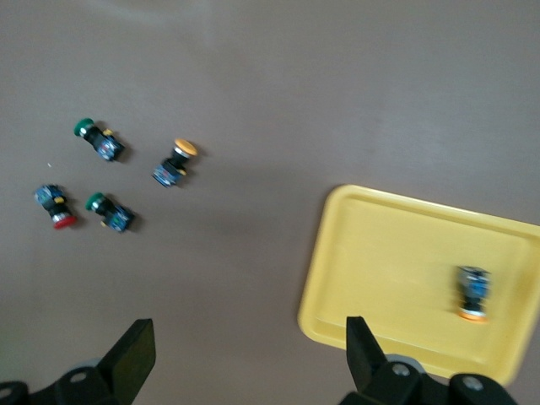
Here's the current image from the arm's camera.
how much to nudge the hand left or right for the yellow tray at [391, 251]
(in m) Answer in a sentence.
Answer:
The lateral shift required before the jaws line up with the yellow tray is 0.204 metres to the right.
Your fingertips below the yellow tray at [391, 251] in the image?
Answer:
Yes.
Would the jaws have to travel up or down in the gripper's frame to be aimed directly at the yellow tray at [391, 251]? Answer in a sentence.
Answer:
In the gripper frame, pointing straight at the yellow tray at [391, 251] requires the gripper to move down.
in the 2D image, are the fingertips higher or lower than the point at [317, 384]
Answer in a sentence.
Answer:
In the 2D image, the fingertips appear higher than the point at [317, 384].
